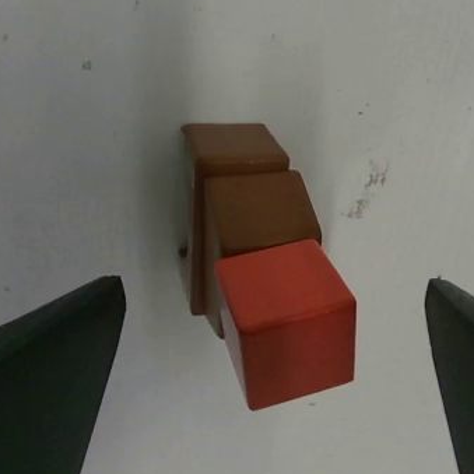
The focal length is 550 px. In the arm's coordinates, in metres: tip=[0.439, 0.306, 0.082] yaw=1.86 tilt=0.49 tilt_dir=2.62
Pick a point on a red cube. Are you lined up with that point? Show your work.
Red cube: pixel (288, 306)
Where the gripper would land: (271, 290)
Error right in the picture: about -0.001 m
Error up in the picture: about 0.007 m, after correcting for the viewing angle (in raw pixels, the point is below the landing spot)
Picture right, in the arm's axes = (cos(yaw), sin(yaw)) = (cos(1.86), sin(1.86)) = (-0.285, 0.958)
Picture up, in the arm's axes = (-sin(yaw), cos(yaw)) = (-0.958, -0.285)
Move = error right * picture right + error up * picture up = -0.001 * (-0.285, 0.958) + 0.007 * (-0.958, -0.285) = (-0.006, -0.003) m
Target = tip + move = (0.439, 0.306) + (-0.006, -0.003) = (0.433, 0.303) m
Distance to move = sqrt((-0.006)^2 + (-0.003)^2) = 0.007 m
Lined up (within 0.02 m)? 0.007 < 0.02, so yes
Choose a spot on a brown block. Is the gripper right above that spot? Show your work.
Brown block: pixel (217, 147)
Where the gripper would land: (271, 290)
Error right in the picture: about -0.002 m
Error up in the picture: about 0.025 m
Picture right, in the arm's axes = (cos(yaw), sin(yaw)) = (cos(1.86), sin(1.86)) = (-0.285, 0.958)
Picture up, in the arm's axes = (-sin(yaw), cos(yaw)) = (-0.958, -0.285)
Move = error right * picture right + error up * picture up = -0.002 * (-0.285, 0.958) + 0.025 * (-0.958, -0.285) = (-0.023, -0.009) m
Target = tip + move = (0.439, 0.306) + (-0.023, -0.009) = (0.416, 0.297) m
Distance to move = sqrt((-0.023)^2 + (-0.009)^2) = 0.025 m
Lined up (within 0.02 m)? 0.025 >= 0.02, so no
